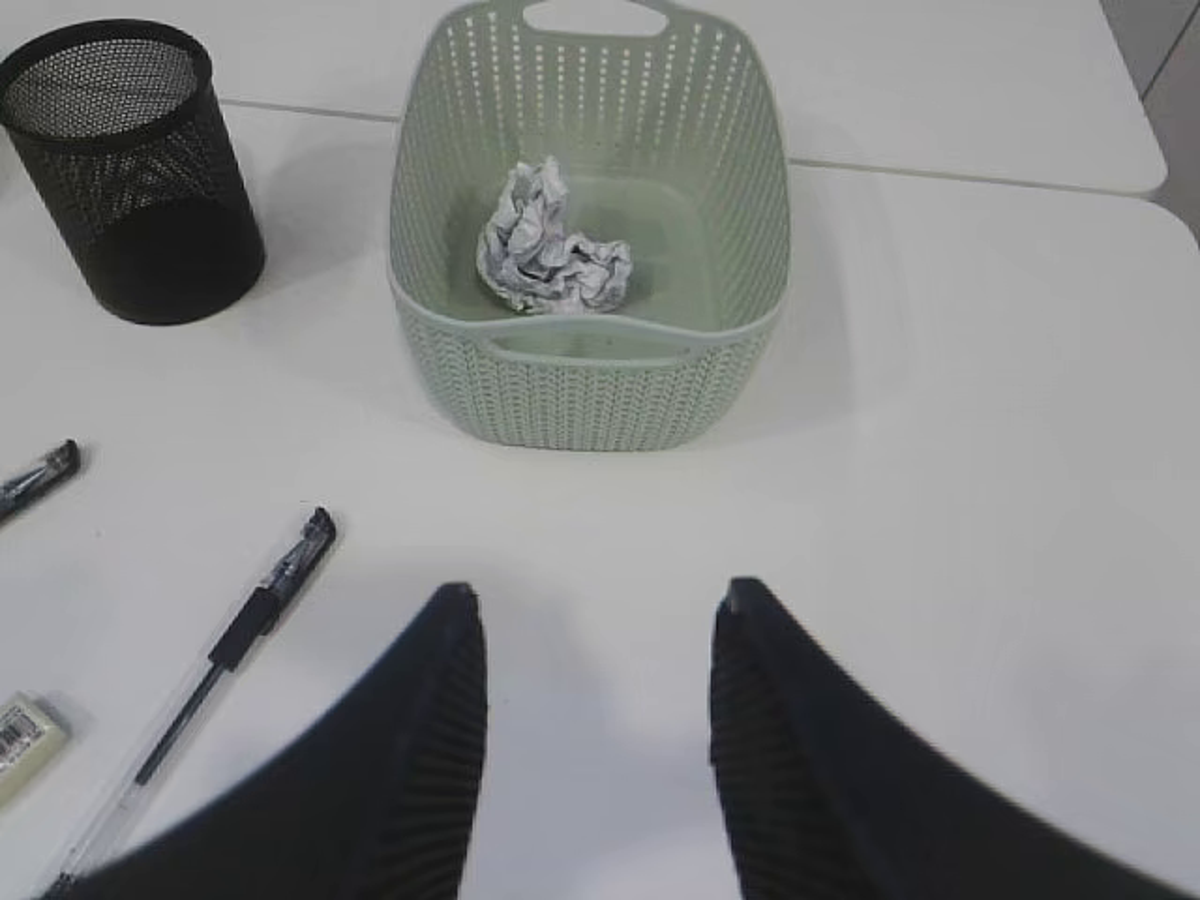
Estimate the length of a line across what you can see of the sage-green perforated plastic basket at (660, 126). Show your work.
Real span ~ 15.4 cm
Edge pixels: (390, 225), (788, 225)
Span in pixels = 788 - 390 = 398 px
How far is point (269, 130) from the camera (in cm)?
51.1
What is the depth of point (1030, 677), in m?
0.342
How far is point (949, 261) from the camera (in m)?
0.473
